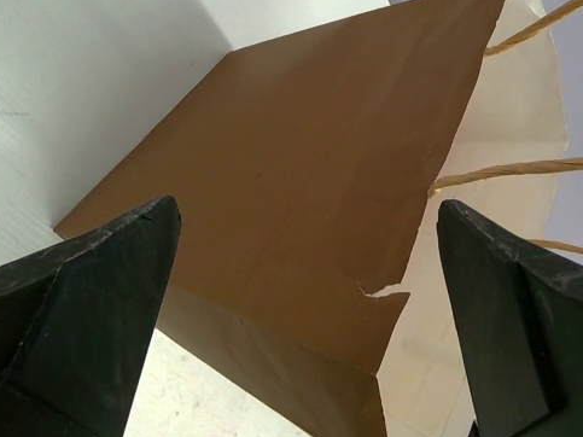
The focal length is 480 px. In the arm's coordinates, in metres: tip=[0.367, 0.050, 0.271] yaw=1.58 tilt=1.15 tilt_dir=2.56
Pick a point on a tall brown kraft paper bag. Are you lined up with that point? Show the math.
Tall brown kraft paper bag: pixel (301, 157)
Going straight down, the gripper lands at: (18, 175)
Error right in the picture ≈ 0.071 m
Error up in the picture ≈ 0.013 m
Picture right, in the arm's axes = (cos(yaw), sin(yaw)) = (cos(1.58), sin(1.58)) = (-0.009, 1.000)
Picture up, in the arm's axes = (-sin(yaw), cos(yaw)) = (-1.000, -0.009)
Move = error right × picture right + error up × picture up = 0.071 × (-0.009, 1.000) + 0.013 × (-1.000, -0.009) = (-0.014, 0.071) m
Goal = tip + move = (0.367, 0.050) + (-0.014, 0.071) = (0.353, 0.121) m
Length of the move = √((-0.014)² + 0.071²) = 0.072 m
Lined up (within 0.02 m)? 0.072 ≥ 0.02, so no
